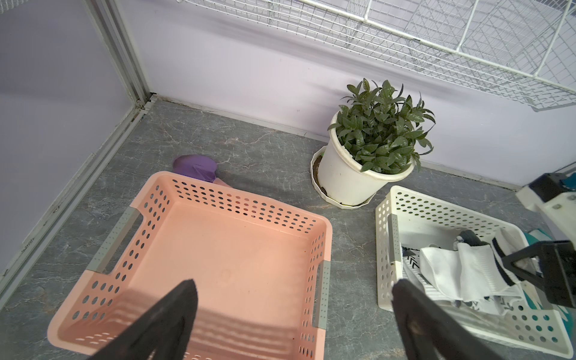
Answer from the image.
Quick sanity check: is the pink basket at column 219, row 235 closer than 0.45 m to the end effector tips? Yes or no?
yes
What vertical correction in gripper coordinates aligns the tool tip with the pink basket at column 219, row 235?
down by 0.166 m
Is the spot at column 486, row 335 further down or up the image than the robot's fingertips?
down
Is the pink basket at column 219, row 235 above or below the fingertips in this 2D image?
above
